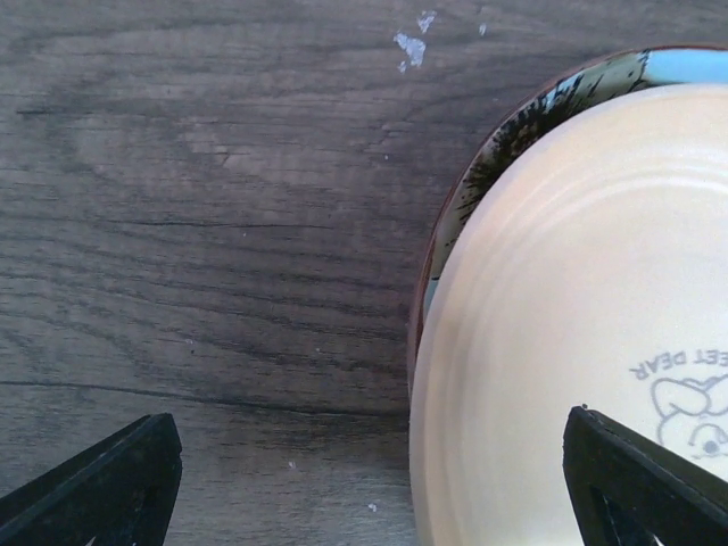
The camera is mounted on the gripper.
how far between the spot at 472,394 and the spot at 629,424
Use meters. Tell me briefly.
0.053 metres or so.

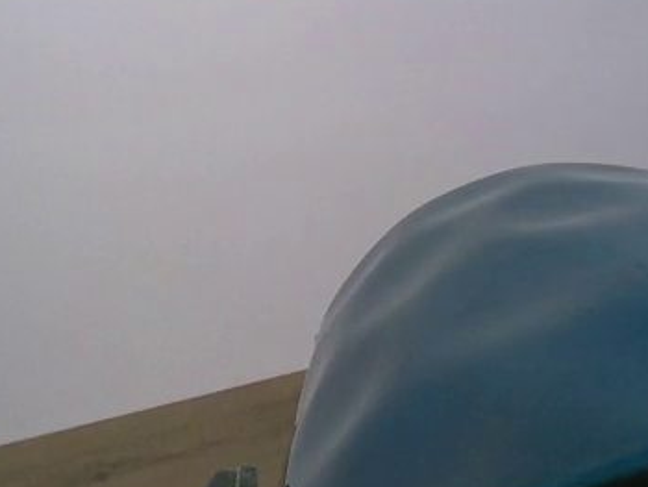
how far between the spot at 304,8 and the spot at 641,24
Use meters. Tell me briefly.
0.339 metres or so.

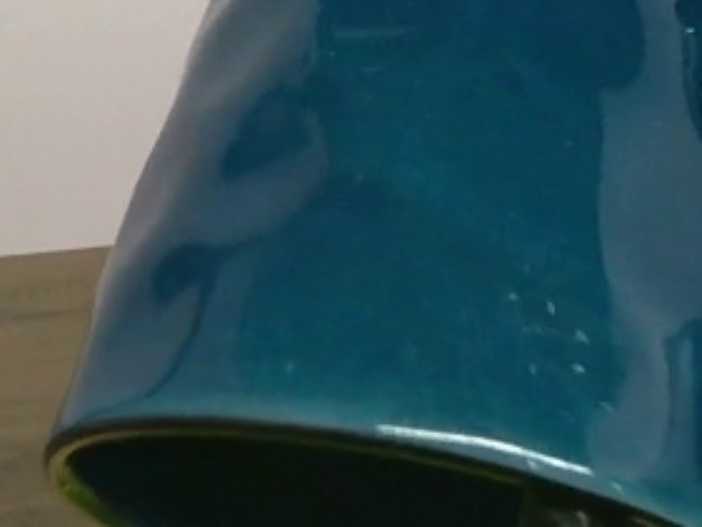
how far between the spot at 3,413 and the spot at 201,275
Use meters. Tell me briefly.
0.413 metres or so.

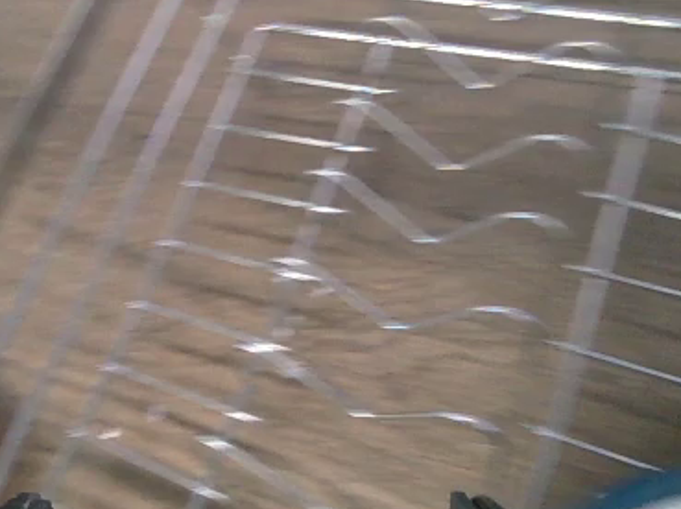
how far between the spot at 19,80 and the spot at 370,253
Use meters. Tell me briefly.
0.240 metres or so.

